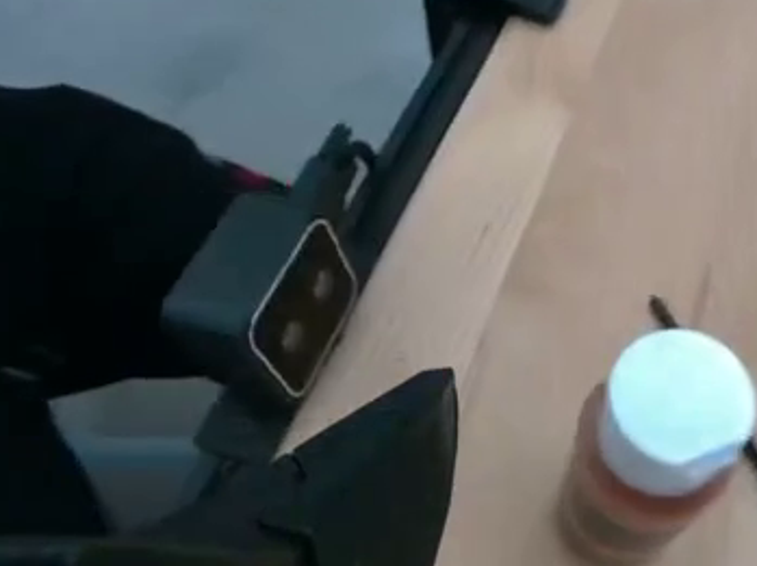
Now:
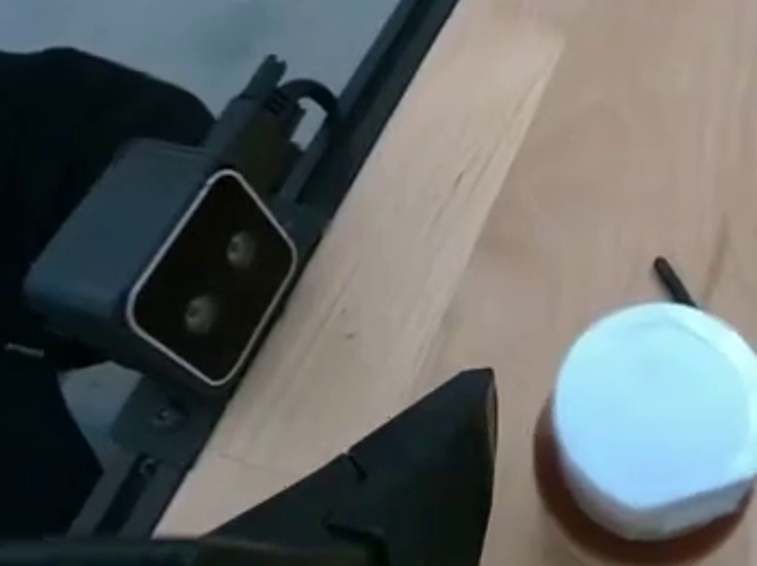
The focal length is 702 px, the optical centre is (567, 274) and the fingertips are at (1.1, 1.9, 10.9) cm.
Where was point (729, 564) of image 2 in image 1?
[714, 533]
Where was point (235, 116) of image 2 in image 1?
[314, 173]
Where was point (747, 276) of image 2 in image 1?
[725, 313]
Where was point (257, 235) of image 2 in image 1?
[333, 273]
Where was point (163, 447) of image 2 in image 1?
[242, 450]
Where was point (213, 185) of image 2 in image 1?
[311, 232]
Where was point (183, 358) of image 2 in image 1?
[278, 373]
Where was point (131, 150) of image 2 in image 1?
[239, 203]
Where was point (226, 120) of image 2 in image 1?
[307, 176]
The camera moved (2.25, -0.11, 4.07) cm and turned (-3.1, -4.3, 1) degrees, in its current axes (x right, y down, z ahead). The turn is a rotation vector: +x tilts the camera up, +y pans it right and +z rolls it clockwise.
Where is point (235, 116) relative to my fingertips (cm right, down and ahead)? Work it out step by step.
Same point in image 1: (314, 173)
Lens distortion: small
Without the rotation = (314, 173) rotated by (3.1, 4.3, -1) degrees = (368, 141)
Shift in x = 368 - 235 = 133 px
Pixels from centre = 368 - 567 = -199 px
Depth = (focal length * move right - pixels from centre * move ahead) / shift = (702 * 2.25 - (-199) * 4.07) / 133 = (1579.5 - (-809.93)) / 133 = 2389.43 / 133 = 18.0 cm
Right of the camera = (x - centre x) * depth / focal length = (235 - 567) * 18.0 / 702 = -8.5 cm
Down from the camera = (y - centre y) * depth / focal length = (116 - 274) * 18.0 / 702 = -4.1 cm
Offset = (right, down, depth) - fingertips = (-8.5, -4.1, 18.0) - (1.1, 1.9, 10.9) = (-9.6, -6.0, 7.1) cm
Is that point where the fingertips would close? no
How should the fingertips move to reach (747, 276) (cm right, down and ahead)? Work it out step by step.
Same point in image 1: (725, 313)
Lens distortion: small
Without the rotation = (725, 313) rotated by (3.1, 4.3, -1) degrees = (781, 272)
Shift in x = 781 - 747 = 34 px
Pixels from centre = 781 - 567 = 214 px
Depth = (focal length * move right - pixels from centre * move ahead) / shift = (702 * 2.25 - 214 * 4.07) / 34 = (1579.5 - 870.98) / 34 = 708.52 / 34 = 20.8 cm
Right of the camera = (x - centre x) * depth / focal length = (747 - 567) * 20.8 / 702 = 5.3 cm
Down from the camera = (y - centre y) * depth / focal length = (276 - 274) * 20.8 / 702 = 0.1 cm
Offset = (right, down, depth) - fingertips = (5.3, 0.1, 20.8) - (1.1, 1.9, 10.9) = (4.2, -1.8, 9.9) cm
Is that point where the fingertips would close? no
